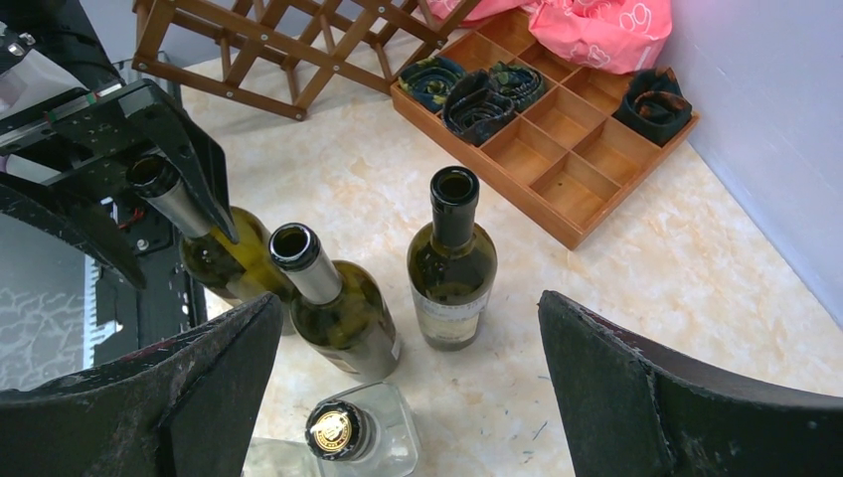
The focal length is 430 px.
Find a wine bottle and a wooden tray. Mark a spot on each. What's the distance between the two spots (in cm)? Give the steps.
Wine bottle: pixel (451, 255), depth ≈ 31.8 cm
Wooden tray: pixel (566, 161), depth ≈ 57.8 cm
Gap in the image plane ≈ 20.9 cm
Depth gap = 57.8 - 31.8 = 26.0 cm
Total distance = √(gap in the image plane² + depth gap²) = √(20.9² + 26.0²) = 33.4 cm
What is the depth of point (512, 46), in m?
0.695
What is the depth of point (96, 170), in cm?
29.0
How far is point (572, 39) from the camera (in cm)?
59.9
